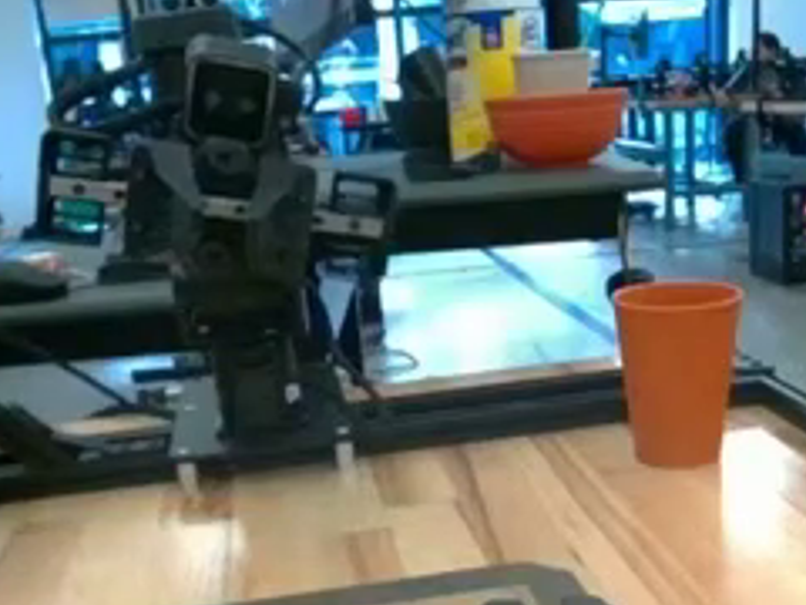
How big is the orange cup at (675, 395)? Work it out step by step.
Real span ≈ 12.6 cm
Edge pixels: (675, 280), (675, 468)
Span in the image = 468 - 280 = 188 px
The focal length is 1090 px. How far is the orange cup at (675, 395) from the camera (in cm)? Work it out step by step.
Depth = focal length × real span / span in the image = 1090 × 12.6 / 188 = 73.1 cm
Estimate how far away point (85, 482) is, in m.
0.745
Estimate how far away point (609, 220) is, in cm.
109.6
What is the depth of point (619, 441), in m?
0.756
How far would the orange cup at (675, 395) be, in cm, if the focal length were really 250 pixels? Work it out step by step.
Depth = focal length × real span / span in the image = 250 × 12.6 / 188 = 16.8 cm
